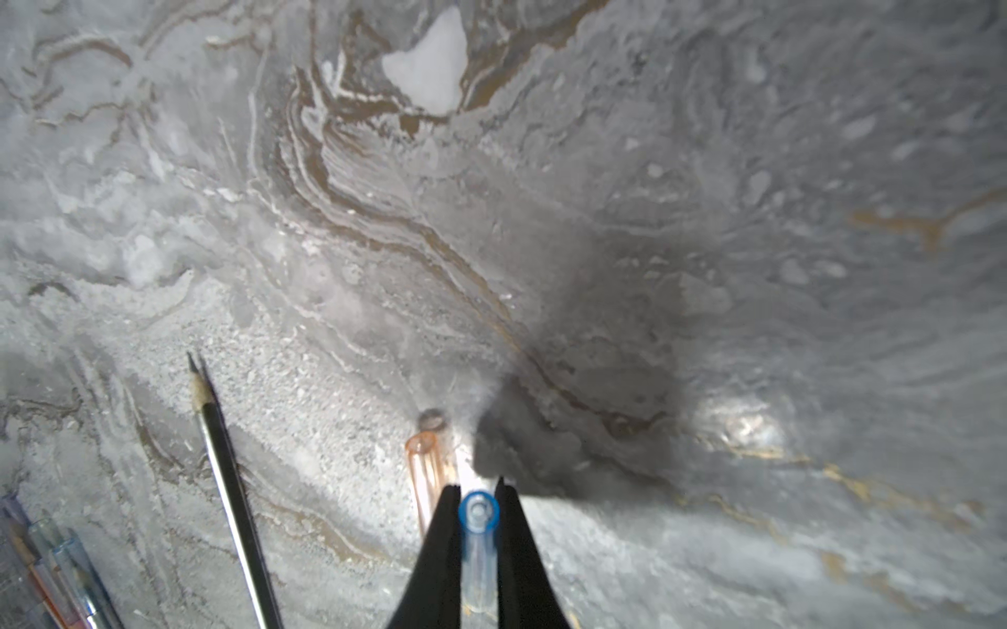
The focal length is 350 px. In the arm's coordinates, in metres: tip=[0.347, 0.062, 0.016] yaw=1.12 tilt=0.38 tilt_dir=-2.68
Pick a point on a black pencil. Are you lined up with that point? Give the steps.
Black pencil: pixel (232, 489)
Spot straight below the gripper: (490, 508)
Gap right in the picture ≈ -0.110 m
Gap up in the picture ≈ -0.028 m (as if seen from straight overhead; perspective puts the point's pixel above the landing spot)
Picture right, in the arm's axes = (cos(yaw), sin(yaw)) = (cos(1.12), sin(1.12)) = (0.436, 0.900)
Picture up, in the arm's axes = (-sin(yaw), cos(yaw)) = (-0.900, 0.436)
Move = gap right × picture right + gap up × picture up = -0.110 × (0.436, 0.900) + (-0.028) × (-0.900, 0.436) = (-0.023, -0.111) m
Goal = tip + move = (0.347, 0.062) + (-0.023, -0.111) = (0.324, -0.049) m
Distance to move = √((-0.023)² + (-0.111)²) = 0.113 m
Lined up (within 0.02 m)? 0.113 ≥ 0.02, so no
